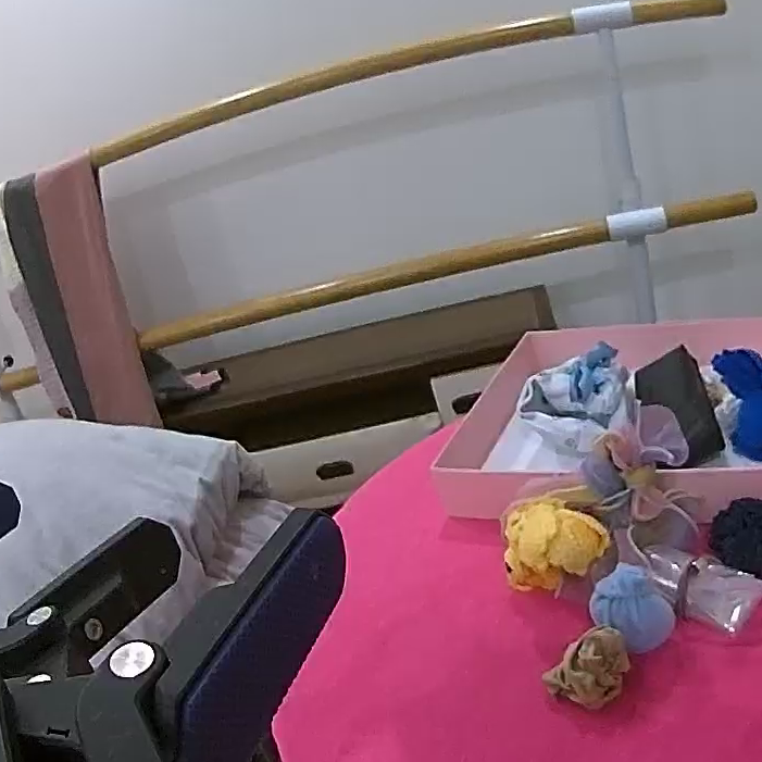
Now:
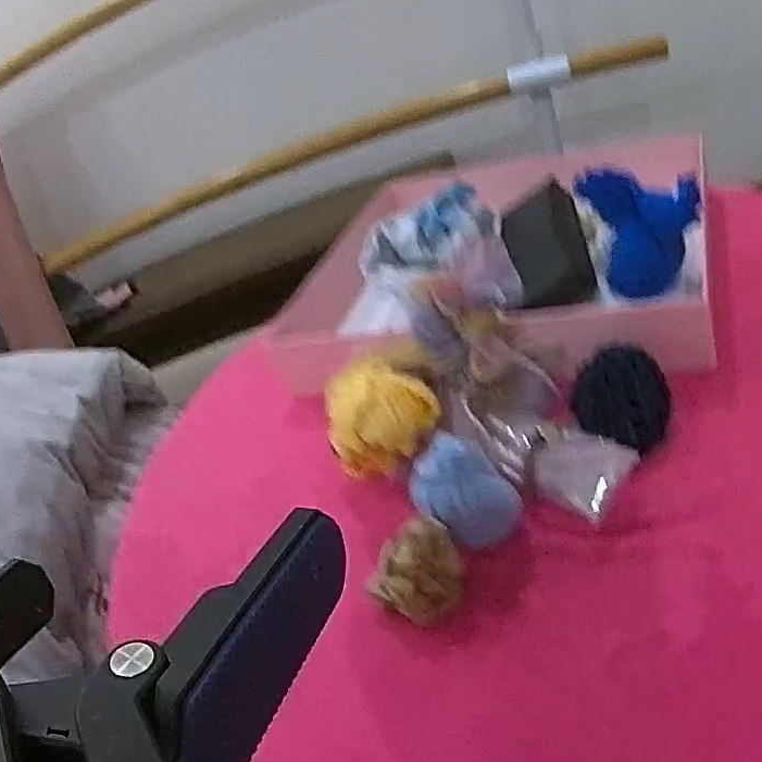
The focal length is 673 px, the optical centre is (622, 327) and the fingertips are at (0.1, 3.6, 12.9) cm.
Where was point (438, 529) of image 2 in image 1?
[617, 636]
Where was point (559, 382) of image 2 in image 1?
[699, 524]
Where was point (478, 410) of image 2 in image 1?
[638, 544]
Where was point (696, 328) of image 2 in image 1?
out of view
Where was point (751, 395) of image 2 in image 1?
out of view
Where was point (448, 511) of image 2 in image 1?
[624, 622]
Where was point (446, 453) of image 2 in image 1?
[628, 577]
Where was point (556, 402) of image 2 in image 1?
[696, 540]
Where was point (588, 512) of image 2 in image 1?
[727, 628]
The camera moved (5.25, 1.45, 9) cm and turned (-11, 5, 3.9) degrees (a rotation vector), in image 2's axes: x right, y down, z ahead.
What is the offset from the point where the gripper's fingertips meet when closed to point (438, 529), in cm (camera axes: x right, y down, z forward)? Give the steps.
Same point in image 1: (617, 636)
Lens distortion: too large to triangulate
Depth ≈ 26.7 cm
Right of the camera ≈ -7.8 cm
Down from the camera ≈ 8.5 cm
From the fingertips = (right, down, depth) - fingertips = (-7.8, 8.5, 26.7) - (0.1, 3.6, 12.9) = (-7.9, 4.9, 13.8) cm
Is that point where the fingertips would close? no
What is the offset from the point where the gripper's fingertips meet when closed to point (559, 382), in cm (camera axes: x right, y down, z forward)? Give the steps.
Same point in image 1: (699, 524)
Lens distortion: small
Corrected for the turn = (699, 524) rotated by (11, -5, -3.9) degrees = (646, 385)
Shift in x = 646 - 559 = 87 px
Pixels from centre = 646 - 622 = 24 px
Depth = (focal length · move right - pixels from centre · move ahead) / shift = (673 · 5.25 - 24 · 9) / 87 = (3533.25 - 216) / 87 = 3317.25 / 87 = 38.1 cm
Right of the camera = (x - centre x) · depth / focal length = (559 - 622) · 38.1 / 673 = -3.6 cm
Down from the camera = (y - centre y) · depth / focal length = (382 - 327) · 38.1 / 673 = 3.1 cm
From the fingertips = (right, down, depth) - fingertips = (-3.6, 3.1, 38.1) - (0.1, 3.6, 12.9) = (-3.7, -0.5, 25.2) cm
Is that point where the fingertips would close? no
